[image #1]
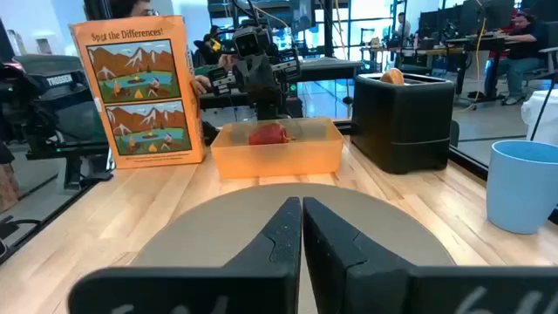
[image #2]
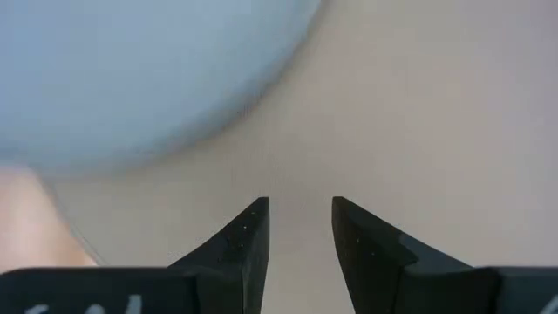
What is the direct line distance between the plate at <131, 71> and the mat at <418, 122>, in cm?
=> 14.7
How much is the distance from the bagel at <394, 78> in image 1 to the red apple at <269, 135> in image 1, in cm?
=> 27.6
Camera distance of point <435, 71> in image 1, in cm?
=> 470.3
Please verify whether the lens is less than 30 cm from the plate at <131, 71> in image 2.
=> yep
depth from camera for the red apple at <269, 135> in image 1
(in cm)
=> 62.6
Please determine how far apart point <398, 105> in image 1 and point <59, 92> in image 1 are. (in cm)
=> 85.8
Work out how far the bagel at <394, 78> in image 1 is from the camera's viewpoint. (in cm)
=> 54.5
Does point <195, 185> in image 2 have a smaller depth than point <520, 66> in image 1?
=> yep
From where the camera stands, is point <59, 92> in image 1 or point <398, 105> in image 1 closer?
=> point <398, 105> in image 1
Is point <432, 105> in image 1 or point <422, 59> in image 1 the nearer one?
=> point <432, 105> in image 1
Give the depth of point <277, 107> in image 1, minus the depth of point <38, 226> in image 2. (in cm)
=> 58.8
